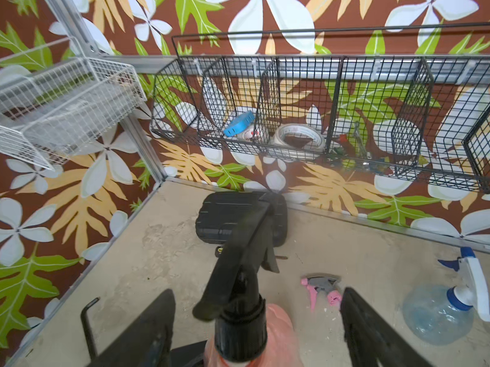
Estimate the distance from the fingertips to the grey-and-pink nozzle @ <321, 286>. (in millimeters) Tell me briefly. About 439 mm straight-line.
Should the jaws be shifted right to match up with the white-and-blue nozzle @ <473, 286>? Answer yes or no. Yes.
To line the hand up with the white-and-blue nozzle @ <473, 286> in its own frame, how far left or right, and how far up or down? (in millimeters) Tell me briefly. It's 315 mm to the right and 172 mm down.
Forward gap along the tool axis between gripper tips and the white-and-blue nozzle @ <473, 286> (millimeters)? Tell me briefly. 147 mm ahead.
